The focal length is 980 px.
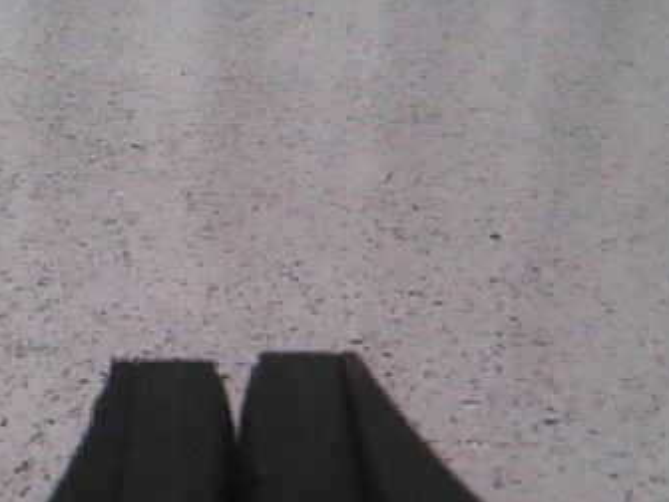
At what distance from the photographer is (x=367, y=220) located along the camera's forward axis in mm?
319

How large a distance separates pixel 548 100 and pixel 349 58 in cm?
8.7

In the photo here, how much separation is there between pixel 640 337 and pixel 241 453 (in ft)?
0.670

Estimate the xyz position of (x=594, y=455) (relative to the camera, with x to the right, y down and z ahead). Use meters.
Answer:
(0.058, 0.046, 0.240)

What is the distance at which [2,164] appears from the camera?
327 millimetres

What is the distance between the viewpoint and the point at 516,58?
1.488 feet

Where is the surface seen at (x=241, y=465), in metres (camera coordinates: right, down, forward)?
(-0.009, 0.020, 0.095)

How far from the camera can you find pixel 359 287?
0.937ft

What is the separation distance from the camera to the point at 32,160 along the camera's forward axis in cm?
33.1

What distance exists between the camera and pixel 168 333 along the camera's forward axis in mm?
259

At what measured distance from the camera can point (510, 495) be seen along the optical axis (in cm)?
22.6

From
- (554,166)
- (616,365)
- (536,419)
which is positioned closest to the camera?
(536,419)

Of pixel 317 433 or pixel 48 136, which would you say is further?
pixel 48 136

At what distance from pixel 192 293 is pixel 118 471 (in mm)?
189

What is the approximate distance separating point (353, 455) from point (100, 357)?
0.166 metres

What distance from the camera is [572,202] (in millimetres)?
341

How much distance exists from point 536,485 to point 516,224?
114mm

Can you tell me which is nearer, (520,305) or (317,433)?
(317,433)

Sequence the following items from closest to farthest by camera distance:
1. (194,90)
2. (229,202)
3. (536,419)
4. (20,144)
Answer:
(536,419) < (229,202) < (20,144) < (194,90)

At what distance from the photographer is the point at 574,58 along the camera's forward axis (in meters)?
0.459

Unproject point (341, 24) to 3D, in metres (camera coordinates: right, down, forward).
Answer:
(0.004, -0.110, 0.476)

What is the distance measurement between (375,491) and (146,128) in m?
0.292

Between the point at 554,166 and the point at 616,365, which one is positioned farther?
the point at 554,166
